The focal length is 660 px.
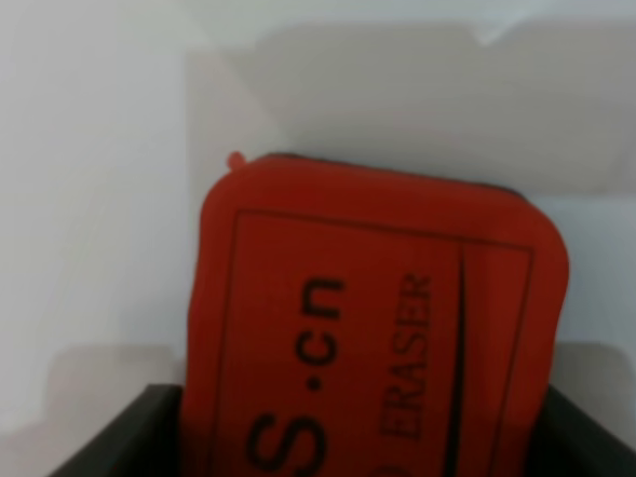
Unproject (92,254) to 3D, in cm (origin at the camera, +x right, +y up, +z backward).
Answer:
(-4.3, -0.3, -12.7)

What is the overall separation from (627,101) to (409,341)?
60 millimetres

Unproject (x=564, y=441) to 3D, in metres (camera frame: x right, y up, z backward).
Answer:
(0.034, -0.028, -0.091)

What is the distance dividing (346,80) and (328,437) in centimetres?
6.1

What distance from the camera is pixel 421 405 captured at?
0.10 meters

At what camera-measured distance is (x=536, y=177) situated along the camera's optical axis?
121 mm

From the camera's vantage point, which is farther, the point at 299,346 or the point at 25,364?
the point at 25,364

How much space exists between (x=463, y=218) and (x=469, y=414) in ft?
0.10

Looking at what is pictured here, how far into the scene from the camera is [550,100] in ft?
0.38

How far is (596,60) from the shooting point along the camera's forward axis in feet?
0.38

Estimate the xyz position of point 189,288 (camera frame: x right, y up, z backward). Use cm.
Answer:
(-2.5, -1.0, -12.8)

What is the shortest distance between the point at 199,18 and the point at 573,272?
0.272ft

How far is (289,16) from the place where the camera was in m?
0.12

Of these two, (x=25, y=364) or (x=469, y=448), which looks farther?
(x=25, y=364)

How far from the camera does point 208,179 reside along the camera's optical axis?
122 millimetres

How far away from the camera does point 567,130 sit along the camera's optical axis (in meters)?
0.12

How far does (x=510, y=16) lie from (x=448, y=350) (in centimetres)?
5.9

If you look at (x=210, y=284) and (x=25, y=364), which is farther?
(x=25, y=364)

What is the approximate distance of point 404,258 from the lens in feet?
0.31

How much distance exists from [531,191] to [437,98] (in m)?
0.03

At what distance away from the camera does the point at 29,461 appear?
13.9cm
